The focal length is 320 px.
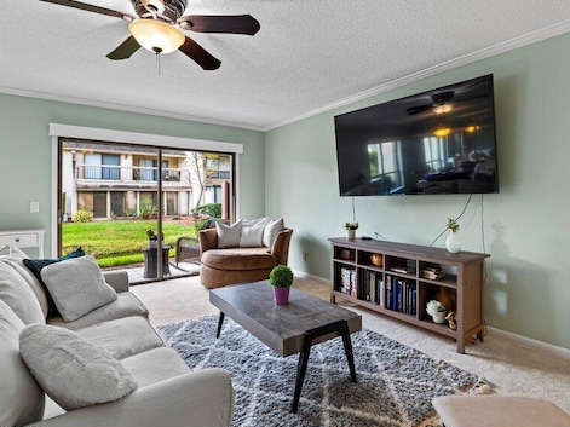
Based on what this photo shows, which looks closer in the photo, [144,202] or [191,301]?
[191,301]

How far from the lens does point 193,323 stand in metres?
3.01

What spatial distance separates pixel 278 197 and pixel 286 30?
10.5 feet

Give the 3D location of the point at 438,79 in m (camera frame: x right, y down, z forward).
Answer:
(1.50, -1.31, 3.03)

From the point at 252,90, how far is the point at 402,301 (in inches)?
107

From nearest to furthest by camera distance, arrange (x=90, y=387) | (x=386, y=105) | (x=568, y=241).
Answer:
1. (x=90, y=387)
2. (x=568, y=241)
3. (x=386, y=105)

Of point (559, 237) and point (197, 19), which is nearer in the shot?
point (197, 19)

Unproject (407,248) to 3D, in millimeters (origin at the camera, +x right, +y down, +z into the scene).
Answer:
(1119, 314, 2918)

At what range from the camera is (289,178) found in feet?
16.6

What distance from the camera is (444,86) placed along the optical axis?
2810mm

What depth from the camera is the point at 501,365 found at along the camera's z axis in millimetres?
2211

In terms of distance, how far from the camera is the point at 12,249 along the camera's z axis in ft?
7.89

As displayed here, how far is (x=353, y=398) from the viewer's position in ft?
6.16

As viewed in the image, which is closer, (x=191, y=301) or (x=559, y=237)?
(x=559, y=237)

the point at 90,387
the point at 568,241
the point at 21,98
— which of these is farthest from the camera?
the point at 21,98

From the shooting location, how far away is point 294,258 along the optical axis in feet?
16.4

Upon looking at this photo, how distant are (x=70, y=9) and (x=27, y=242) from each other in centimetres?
262

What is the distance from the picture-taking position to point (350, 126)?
11.8 feet

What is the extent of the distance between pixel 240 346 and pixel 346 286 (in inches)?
55.0

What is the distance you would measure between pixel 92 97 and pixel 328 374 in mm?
4042

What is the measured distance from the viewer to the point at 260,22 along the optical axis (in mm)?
2244

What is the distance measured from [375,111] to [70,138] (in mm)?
3671

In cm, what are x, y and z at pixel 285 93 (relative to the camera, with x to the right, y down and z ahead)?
(1, -142, 378)
